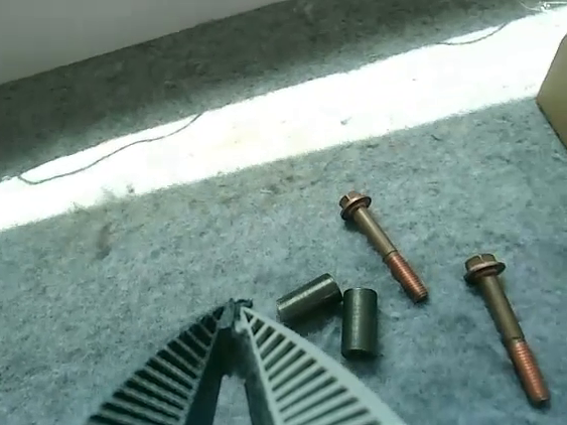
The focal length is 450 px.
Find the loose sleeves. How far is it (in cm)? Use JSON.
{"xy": [310, 298], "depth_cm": 24.2}
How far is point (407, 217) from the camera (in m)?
0.276
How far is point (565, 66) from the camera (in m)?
0.268
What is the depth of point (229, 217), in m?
0.299
